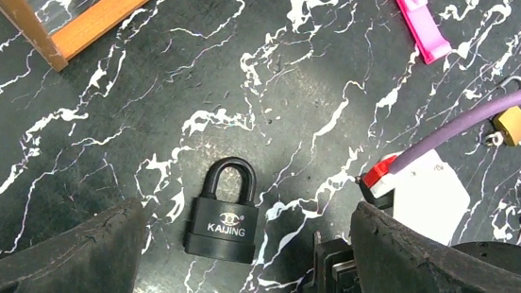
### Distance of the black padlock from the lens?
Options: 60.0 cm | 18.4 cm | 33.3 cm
33.3 cm

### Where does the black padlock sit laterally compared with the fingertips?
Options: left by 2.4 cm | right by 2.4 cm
left by 2.4 cm

